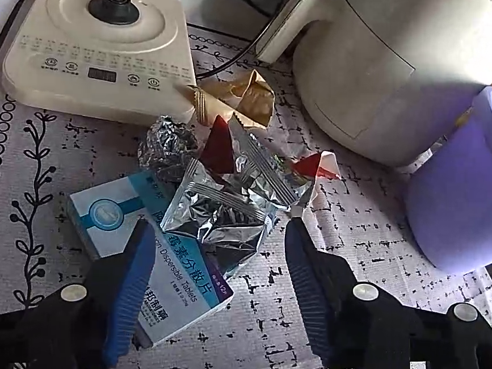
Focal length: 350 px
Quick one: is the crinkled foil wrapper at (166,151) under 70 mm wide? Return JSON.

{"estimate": true}

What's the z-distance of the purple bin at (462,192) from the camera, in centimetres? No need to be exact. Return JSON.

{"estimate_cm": 29}

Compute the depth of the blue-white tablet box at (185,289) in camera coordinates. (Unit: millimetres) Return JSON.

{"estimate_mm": 192}

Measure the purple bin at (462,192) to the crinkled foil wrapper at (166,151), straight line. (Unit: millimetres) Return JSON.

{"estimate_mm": 293}

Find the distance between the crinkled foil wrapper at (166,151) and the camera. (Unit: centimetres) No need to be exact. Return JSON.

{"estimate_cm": 24}

